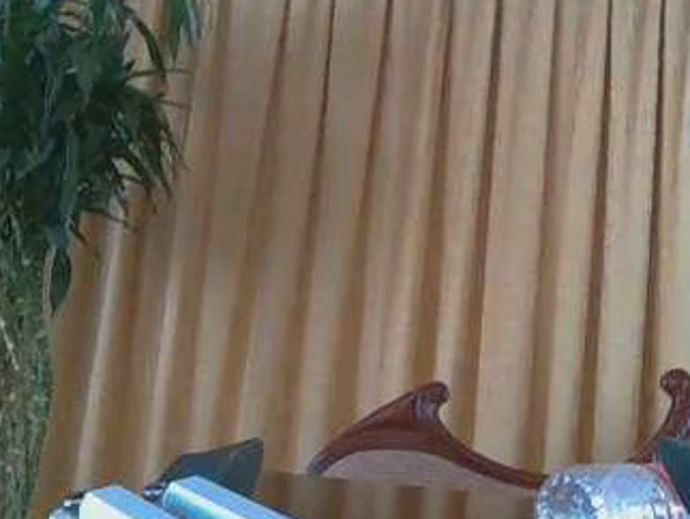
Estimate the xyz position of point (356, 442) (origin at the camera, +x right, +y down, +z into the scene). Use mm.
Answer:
(30, 417, 1926)

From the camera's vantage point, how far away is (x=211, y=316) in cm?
258.4

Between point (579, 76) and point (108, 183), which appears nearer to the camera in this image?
point (108, 183)

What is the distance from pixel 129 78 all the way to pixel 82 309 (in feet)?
2.837

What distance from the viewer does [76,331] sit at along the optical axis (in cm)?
261.9

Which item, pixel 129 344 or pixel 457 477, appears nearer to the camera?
pixel 457 477

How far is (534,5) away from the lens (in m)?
2.564

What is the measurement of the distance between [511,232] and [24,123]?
133.7 cm

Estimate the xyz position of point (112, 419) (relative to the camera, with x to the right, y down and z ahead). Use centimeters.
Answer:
(-68.3, 47.3, 256.5)

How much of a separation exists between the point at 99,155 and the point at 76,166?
0.115 m

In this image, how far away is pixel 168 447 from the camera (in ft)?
8.125

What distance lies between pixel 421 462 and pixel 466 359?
2.080 feet

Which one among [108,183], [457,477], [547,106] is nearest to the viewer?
[457,477]

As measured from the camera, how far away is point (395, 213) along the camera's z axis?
254.7 centimetres

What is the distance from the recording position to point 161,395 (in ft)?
8.295

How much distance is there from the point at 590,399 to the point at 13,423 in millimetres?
1520

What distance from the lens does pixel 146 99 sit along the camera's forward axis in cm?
203.8

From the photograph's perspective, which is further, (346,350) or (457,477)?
(346,350)

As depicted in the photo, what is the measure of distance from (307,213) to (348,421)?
0.636 m

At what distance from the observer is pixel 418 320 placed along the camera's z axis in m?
2.488

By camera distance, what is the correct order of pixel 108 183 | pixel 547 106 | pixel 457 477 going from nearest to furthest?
1. pixel 457 477
2. pixel 108 183
3. pixel 547 106

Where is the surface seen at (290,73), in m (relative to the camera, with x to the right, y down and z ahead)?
(-0.165, -0.577, 2.649)

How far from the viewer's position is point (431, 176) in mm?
2544
